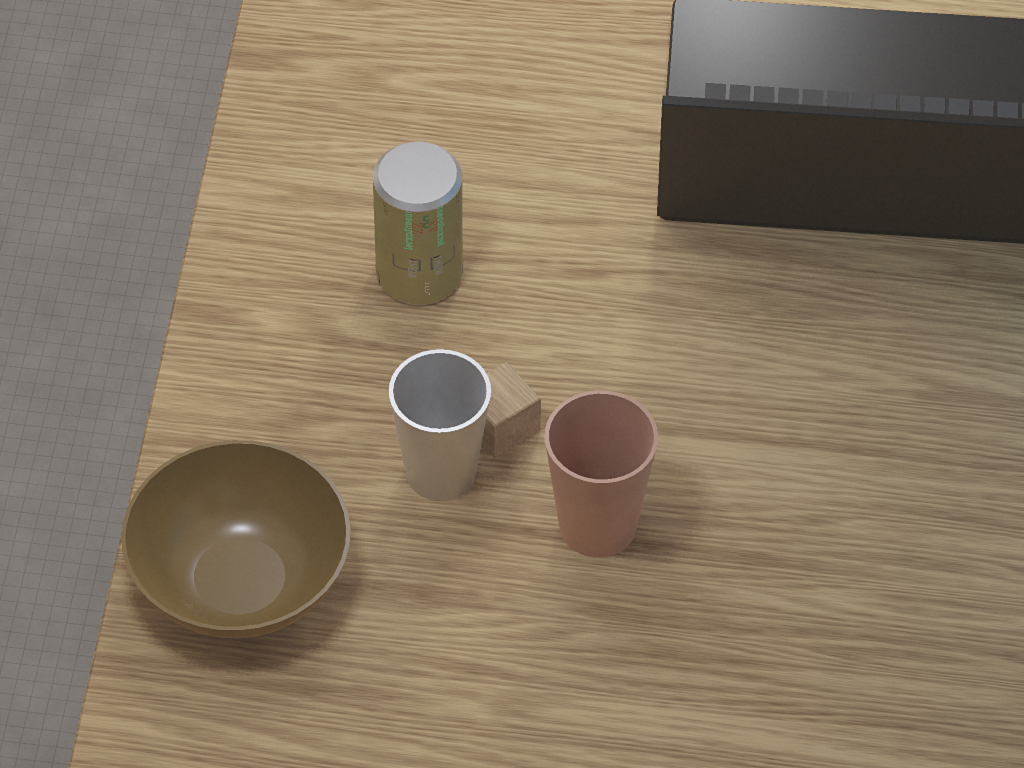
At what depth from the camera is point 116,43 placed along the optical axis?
4153 mm

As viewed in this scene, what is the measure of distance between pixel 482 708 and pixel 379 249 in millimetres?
382

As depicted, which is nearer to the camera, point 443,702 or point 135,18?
point 443,702

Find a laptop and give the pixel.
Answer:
(844, 145)

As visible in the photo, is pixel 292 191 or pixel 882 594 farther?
pixel 292 191

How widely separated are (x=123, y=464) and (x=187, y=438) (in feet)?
2.543

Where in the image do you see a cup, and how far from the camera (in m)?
(440, 421), 3.064 m

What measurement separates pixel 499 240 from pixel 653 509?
273 mm

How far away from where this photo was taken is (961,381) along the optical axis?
3.123 m

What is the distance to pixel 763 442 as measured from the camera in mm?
3090

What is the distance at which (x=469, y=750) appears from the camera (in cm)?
293.3

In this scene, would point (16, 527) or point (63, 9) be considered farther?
point (63, 9)

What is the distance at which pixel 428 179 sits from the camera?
3.077 m

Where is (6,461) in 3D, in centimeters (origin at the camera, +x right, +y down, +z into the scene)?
(-46.6, 7.1, 385.5)

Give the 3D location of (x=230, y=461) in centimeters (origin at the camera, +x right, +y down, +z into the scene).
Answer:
(-20.3, 5.6, 302.4)

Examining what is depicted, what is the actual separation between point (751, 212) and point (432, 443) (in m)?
0.357

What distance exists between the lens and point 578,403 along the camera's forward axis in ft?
9.772

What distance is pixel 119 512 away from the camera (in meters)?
3.823

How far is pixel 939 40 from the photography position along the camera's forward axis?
3.304 meters
